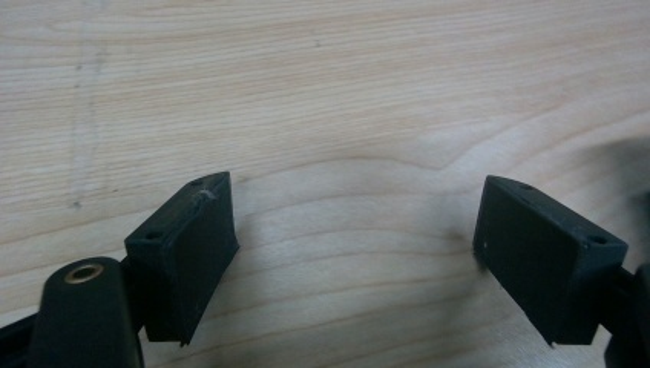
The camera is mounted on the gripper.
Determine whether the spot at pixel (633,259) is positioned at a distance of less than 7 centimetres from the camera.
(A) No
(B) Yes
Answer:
A
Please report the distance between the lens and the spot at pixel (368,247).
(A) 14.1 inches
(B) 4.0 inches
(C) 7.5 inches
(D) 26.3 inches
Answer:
B
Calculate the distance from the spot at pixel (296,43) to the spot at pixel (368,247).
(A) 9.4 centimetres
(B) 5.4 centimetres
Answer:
A
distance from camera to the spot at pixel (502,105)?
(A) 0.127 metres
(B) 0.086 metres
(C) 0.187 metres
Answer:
A
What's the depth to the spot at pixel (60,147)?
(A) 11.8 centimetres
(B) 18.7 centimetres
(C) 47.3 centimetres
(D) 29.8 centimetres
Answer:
A
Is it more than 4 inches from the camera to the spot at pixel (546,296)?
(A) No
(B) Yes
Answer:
A
